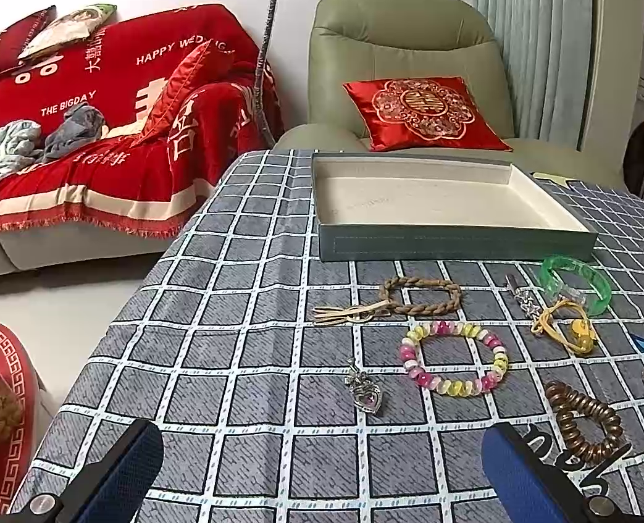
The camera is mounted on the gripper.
**Question:** How far apart are the surface at (419, 78) and the checked tablecloth near (255, 485) in real space, point to point? (in feet)
**Answer:** ~4.5 feet

**Question:** Say the depth of the checked tablecloth near (255, 485). (in feet)
**Answer:** ~0.5 feet

**Question:** Tell me the distance from the viewpoint to the surface at (150, 255). (in feet)
**Answer:** ~4.7 feet

**Question:** How far are the surface at (115, 47) and the surface at (184, 368) from each other? (in feet)
**Answer:** ~5.6 feet

**Question:** Give the depth of the surface at (419, 78) relative to the camera. (in feet)
**Answer:** ~4.0 feet

**Question:** Estimate the real-world distance between the surface at (150, 255) and the surface at (426, 76). (in feet)
**Answer:** ~4.1 feet

**Question:** Tell me how far into the scene the surface at (158, 389) sits, measured from the camera. (in feet)
**Answer:** ~0.7 feet

**Question:** Give the 3D distance separating the surface at (158, 389) and the surface at (97, 278). (in feet)
**Answer:** ~4.4 feet

